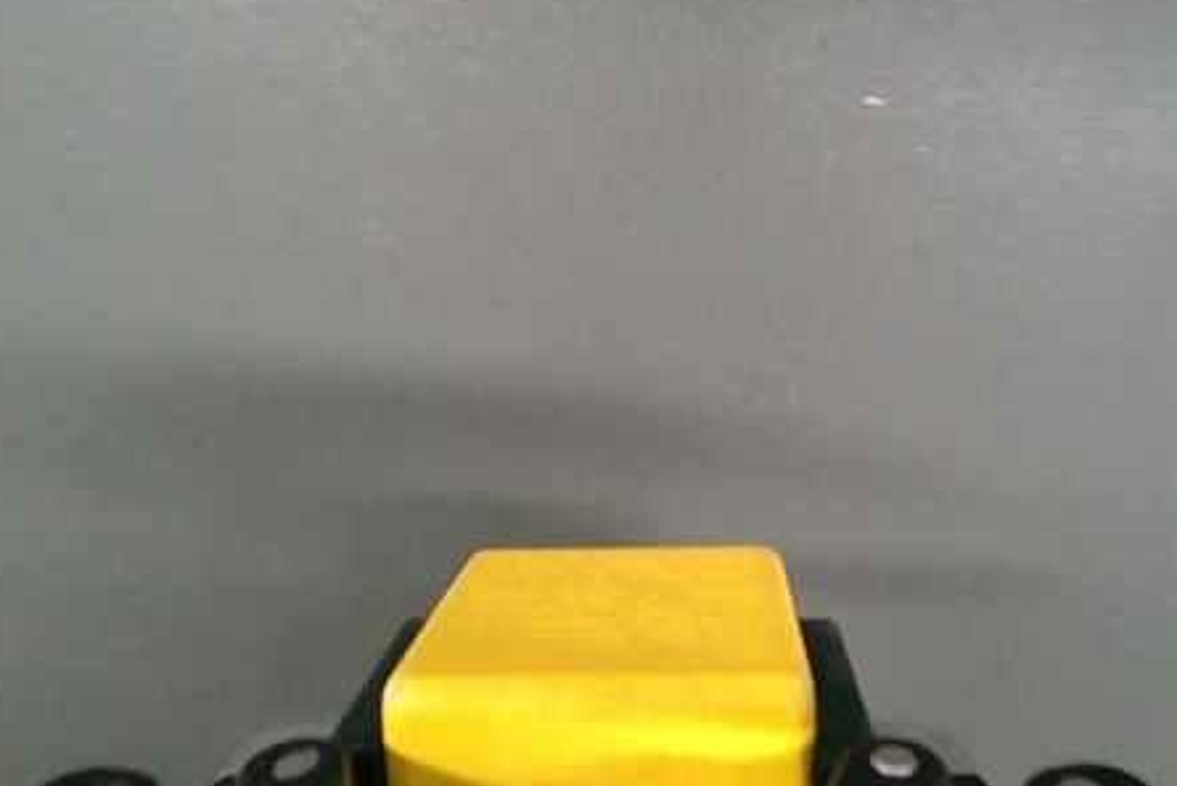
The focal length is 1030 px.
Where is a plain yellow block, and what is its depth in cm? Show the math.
Position in the image: (601, 715)
Edge pixels: (387, 751), (810, 751)
Span in the image = 810 - 387 = 423 px
Actual span ~ 4.7 cm
Depth = focal length * actual span / span in the image = 1030 * 4.7 / 423 = 11.4 cm
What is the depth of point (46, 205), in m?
0.265
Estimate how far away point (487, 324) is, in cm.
26.3
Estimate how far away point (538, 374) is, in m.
0.264
